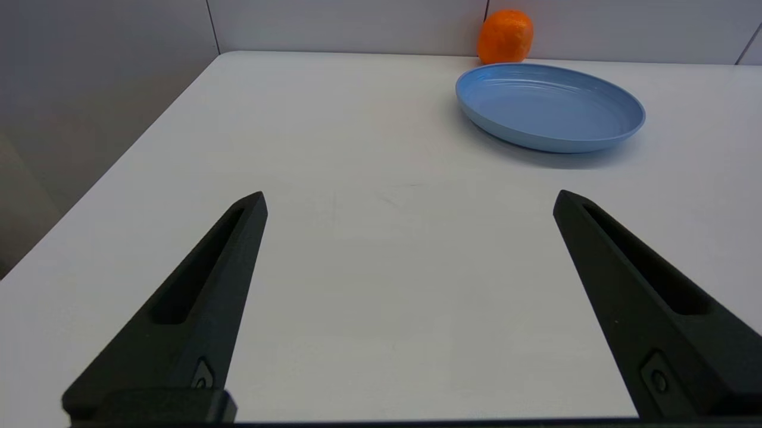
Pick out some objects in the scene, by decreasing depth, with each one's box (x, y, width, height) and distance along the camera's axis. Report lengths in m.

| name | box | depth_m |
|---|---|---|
| orange fruit | [477, 10, 56, 54] | 0.506 |
| blue plate | [456, 63, 189, 90] | 0.453 |

